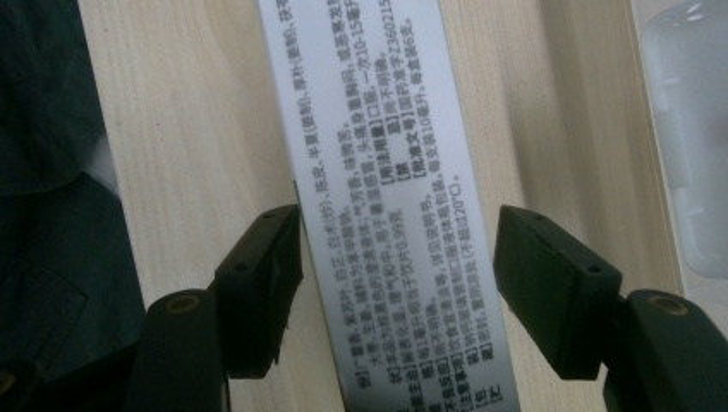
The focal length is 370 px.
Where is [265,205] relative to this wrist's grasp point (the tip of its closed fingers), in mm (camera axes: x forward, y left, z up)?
(38, 48, 7)

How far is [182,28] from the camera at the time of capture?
144 mm

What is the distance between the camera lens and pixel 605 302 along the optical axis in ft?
0.225

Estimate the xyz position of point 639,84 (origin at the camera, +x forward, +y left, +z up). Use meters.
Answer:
(0.150, -0.112, 0.049)

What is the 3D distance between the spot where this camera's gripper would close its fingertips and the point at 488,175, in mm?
60

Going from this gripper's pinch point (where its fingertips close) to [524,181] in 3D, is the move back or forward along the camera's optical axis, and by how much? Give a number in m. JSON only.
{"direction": "forward", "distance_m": 0.040}

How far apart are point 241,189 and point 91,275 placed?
0.142 metres

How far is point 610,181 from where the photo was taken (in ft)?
0.501

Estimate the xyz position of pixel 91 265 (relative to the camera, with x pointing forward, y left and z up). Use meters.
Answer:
(0.220, 0.161, -0.035)

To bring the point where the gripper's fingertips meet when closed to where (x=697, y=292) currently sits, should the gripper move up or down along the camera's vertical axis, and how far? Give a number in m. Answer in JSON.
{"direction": "down", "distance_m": 0.030}

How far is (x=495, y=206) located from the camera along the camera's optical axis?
0.152 meters

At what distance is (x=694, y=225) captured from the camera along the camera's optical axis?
15.1cm

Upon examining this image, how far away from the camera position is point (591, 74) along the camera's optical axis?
0.490 ft

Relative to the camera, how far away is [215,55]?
0.477ft

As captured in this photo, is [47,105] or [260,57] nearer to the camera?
[260,57]

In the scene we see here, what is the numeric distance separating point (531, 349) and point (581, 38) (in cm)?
12.9

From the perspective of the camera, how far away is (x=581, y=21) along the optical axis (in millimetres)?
148

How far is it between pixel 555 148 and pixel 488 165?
2.8cm

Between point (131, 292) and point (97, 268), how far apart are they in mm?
24

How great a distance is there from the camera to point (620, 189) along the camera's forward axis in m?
0.153

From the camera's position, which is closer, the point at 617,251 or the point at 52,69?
the point at 617,251

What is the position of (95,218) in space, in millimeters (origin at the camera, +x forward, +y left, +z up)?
(219, 158, -8)

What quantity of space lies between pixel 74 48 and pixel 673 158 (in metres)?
0.296

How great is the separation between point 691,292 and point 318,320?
0.157m

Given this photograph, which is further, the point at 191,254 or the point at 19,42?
the point at 19,42
